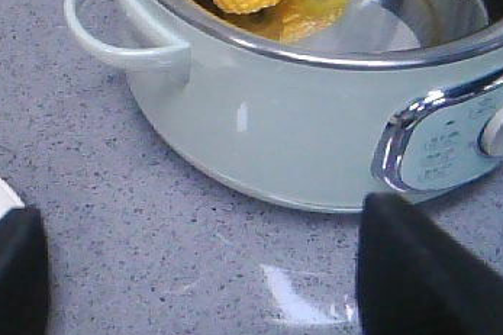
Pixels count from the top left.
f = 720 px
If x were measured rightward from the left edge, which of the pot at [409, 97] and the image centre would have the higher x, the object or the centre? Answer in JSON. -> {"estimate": "the object"}
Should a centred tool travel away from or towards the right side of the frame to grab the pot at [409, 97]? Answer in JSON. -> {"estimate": "towards"}
